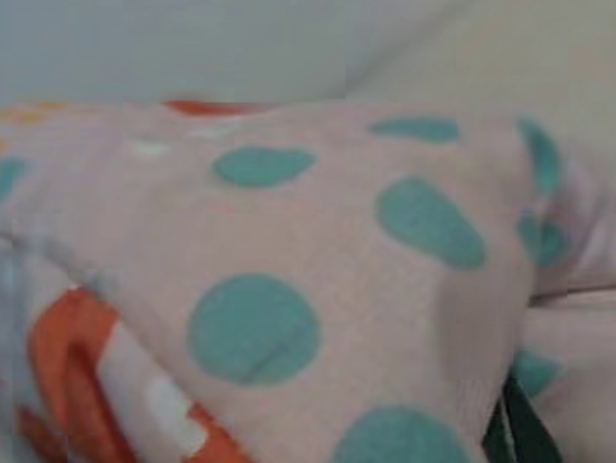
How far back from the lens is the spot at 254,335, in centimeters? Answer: 7.0 cm.
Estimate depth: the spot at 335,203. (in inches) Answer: 3.1 in.
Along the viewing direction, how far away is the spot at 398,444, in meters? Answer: 0.064 m.
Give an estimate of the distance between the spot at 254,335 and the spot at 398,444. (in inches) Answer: 0.7 in.
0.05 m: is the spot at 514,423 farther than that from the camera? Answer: Yes.
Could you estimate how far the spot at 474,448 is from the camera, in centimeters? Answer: 6.9 cm.
